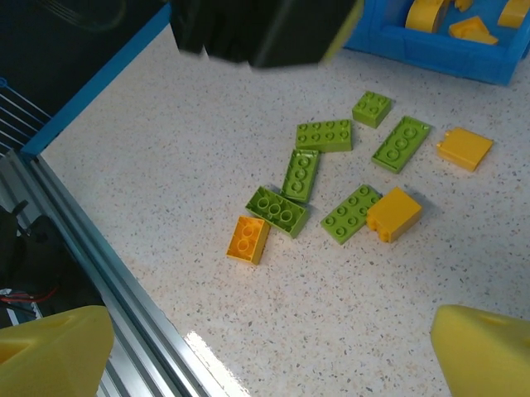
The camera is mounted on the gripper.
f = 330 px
hmm, the green brick at (x=403, y=141)... left of my hand or right?
Answer:
right
gripper to the lime green lego at (x=282, y=214): go left or go right?
Answer:
right
How far is the lime green lego at (x=282, y=214) in front of your fingers, counting only the gripper's forward direction? Give it in cm.
Answer:
approximately 24.0 cm
